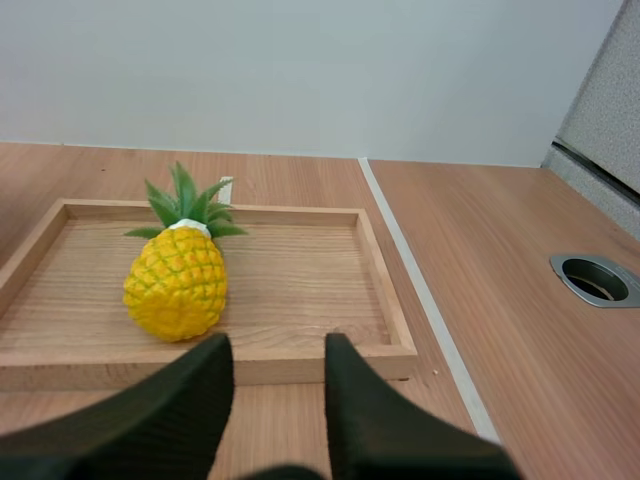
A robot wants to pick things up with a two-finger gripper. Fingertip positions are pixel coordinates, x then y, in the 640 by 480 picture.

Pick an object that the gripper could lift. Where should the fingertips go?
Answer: [[106, 301], [243, 277]]

